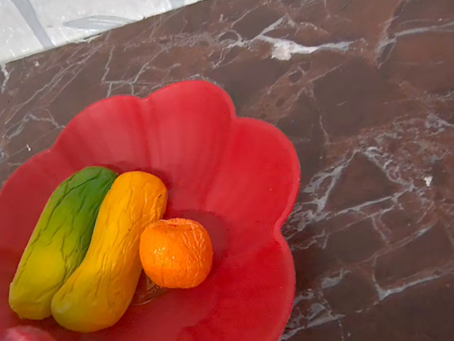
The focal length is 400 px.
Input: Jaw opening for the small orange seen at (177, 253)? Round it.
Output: 5 cm
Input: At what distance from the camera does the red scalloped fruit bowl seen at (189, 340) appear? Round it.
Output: 26 cm
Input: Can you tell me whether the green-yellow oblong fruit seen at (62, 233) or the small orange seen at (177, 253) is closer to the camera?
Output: the small orange
